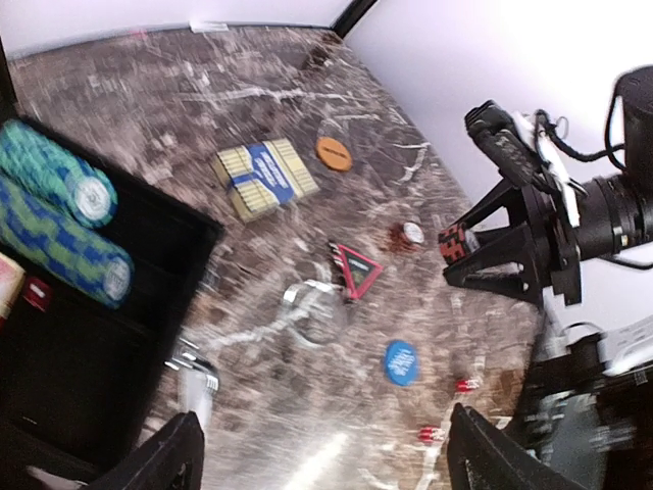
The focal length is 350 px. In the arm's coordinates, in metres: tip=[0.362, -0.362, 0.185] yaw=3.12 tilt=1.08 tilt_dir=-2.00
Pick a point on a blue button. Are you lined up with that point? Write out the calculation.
Blue button: pixel (400, 361)
Going straight down, the gripper lands at: (180, 423)
Error right in the picture ≈ 0.215 m
Error up in the picture ≈ 0.069 m
Picture right, in the arm's axes = (cos(yaw), sin(yaw)) = (cos(3.12), sin(3.12)) = (-1.000, 0.022)
Picture up, in the arm's axes = (-sin(yaw), cos(yaw)) = (-0.022, -1.000)
Move = error right × picture right + error up × picture up = 0.215 × (-1.000, 0.022) + 0.069 × (-0.022, -1.000) = (-0.217, -0.064) m
New position = tip + move = (0.362, -0.362) + (-0.217, -0.064) = (0.145, -0.426) m
Length of the move = √((-0.217)² + (-0.064)²) = 0.226 m
Lined up (within 0.02 m)? 0.226 ≥ 0.02, so no
